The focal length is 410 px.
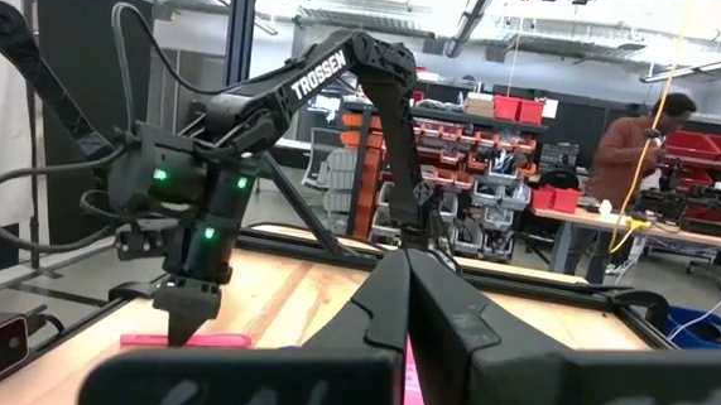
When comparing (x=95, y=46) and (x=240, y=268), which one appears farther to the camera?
(x=95, y=46)

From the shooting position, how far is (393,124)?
2.024 feet

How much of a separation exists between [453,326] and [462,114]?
2.173 metres

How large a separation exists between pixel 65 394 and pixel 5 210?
2252 mm

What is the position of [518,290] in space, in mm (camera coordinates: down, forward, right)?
(156, 721, 280)

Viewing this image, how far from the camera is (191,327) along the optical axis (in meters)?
0.410

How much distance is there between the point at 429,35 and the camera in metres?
4.563

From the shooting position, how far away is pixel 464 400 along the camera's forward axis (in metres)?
0.063

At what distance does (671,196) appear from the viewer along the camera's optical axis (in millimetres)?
2324

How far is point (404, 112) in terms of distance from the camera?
608mm

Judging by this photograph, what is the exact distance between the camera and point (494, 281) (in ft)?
2.407

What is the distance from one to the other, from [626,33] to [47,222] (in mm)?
5137

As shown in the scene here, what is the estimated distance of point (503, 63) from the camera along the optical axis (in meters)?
4.422

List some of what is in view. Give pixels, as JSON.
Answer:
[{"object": "person", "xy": [635, 155]}]

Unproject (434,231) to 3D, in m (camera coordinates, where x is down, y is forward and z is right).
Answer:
(0.052, 0.736, 0.134)

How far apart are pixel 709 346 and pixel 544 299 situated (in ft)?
6.553

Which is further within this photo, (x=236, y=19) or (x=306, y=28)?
(x=306, y=28)

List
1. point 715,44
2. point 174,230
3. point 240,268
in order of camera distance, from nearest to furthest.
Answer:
point 174,230, point 240,268, point 715,44
